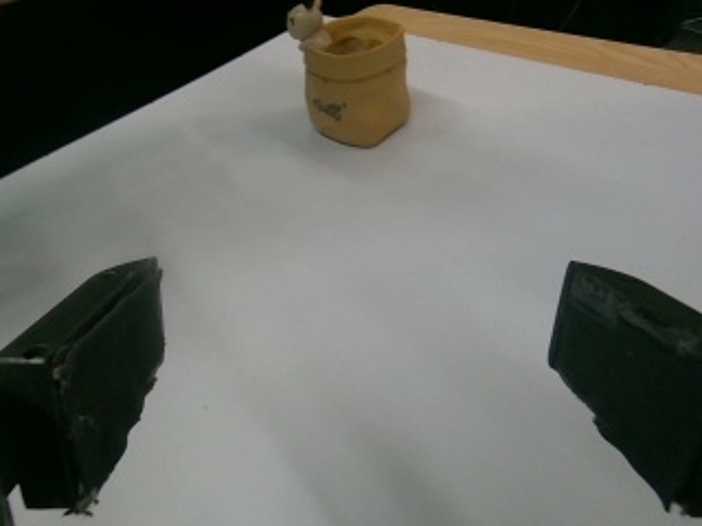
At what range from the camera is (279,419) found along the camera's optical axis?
0.763 feet

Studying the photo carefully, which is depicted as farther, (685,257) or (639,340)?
(685,257)

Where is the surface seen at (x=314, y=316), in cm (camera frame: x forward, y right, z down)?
(27.4, -2.1, 3.1)

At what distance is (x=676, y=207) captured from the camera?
0.287m

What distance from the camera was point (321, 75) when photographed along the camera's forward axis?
352 mm

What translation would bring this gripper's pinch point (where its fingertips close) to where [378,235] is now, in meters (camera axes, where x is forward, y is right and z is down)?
(0.199, 0.018, -0.024)

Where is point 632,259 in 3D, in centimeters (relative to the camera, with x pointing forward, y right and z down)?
(26.6, 14.9, -0.2)

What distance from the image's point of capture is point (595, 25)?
1447 millimetres

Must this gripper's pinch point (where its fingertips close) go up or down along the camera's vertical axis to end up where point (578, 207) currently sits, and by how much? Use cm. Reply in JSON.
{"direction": "up", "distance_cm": 4.0}

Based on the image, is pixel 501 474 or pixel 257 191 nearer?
pixel 501 474

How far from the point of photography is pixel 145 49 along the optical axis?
0.591 meters

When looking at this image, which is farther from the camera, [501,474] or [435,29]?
[435,29]

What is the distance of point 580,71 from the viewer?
0.406m

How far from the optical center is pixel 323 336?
0.263m

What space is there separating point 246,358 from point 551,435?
0.501 ft

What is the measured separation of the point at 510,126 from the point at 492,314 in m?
0.180

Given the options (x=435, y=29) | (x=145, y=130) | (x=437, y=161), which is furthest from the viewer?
(x=435, y=29)

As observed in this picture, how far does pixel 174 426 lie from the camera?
0.782ft

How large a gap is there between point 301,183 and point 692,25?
75.10 inches

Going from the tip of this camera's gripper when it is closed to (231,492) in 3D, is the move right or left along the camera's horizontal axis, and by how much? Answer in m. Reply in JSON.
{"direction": "left", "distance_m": 0.053}

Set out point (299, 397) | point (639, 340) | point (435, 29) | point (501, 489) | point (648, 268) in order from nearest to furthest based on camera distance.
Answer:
point (639, 340) → point (501, 489) → point (299, 397) → point (648, 268) → point (435, 29)

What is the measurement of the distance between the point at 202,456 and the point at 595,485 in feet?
0.555

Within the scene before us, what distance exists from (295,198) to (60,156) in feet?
0.962

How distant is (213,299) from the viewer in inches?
11.63

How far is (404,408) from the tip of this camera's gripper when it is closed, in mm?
133

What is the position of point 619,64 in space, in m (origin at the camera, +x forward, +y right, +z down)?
(0.442, 0.236, -0.176)

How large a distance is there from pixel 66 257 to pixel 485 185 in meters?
0.314
